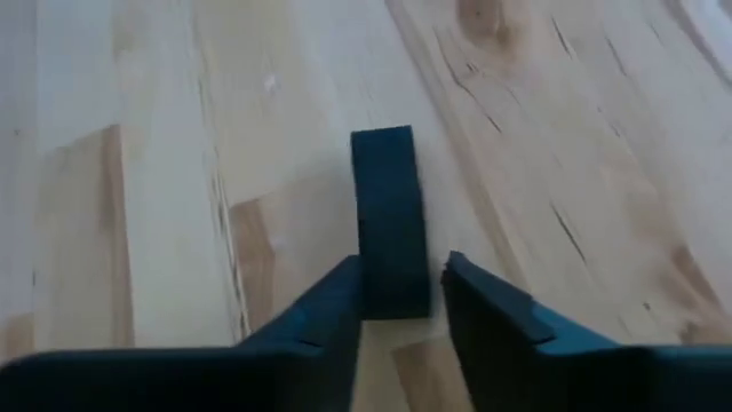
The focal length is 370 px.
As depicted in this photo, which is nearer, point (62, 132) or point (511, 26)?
point (511, 26)

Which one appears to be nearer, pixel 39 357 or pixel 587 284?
pixel 39 357

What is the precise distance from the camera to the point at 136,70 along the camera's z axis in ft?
0.543

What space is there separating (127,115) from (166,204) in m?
0.050

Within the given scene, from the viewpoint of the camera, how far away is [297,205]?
13.1cm

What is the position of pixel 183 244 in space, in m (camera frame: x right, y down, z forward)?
(-0.070, 0.014, 0.137)

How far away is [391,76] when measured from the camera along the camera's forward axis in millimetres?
136

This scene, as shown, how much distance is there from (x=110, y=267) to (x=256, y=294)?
0.064m

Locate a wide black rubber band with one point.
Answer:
[391, 234]

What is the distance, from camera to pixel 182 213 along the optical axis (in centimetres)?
14.0

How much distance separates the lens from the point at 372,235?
0.106m

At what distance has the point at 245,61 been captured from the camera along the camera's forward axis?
0.502 ft

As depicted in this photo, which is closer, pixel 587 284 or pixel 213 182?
pixel 587 284

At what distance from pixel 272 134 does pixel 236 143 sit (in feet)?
0.051

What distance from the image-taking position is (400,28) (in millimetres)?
140

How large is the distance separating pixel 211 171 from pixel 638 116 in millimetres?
148

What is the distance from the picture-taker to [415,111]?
130mm

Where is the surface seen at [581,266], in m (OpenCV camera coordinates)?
(0.060, 0.017, 0.106)
